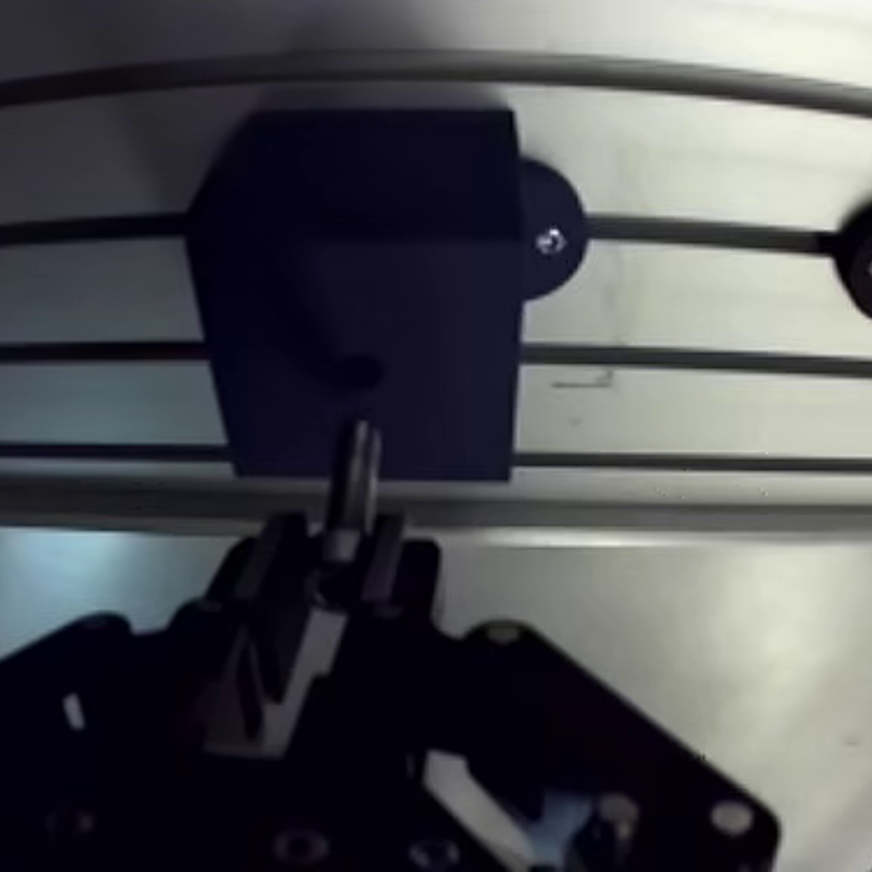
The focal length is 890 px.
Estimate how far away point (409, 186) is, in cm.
19.9
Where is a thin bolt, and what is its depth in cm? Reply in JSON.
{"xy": [351, 476], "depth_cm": 18.7}
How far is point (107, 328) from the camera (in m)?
0.28
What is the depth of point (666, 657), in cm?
41.0
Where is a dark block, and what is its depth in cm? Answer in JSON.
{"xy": [355, 253], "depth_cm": 18.5}
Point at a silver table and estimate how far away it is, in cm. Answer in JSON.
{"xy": [773, 441], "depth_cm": 32.3}
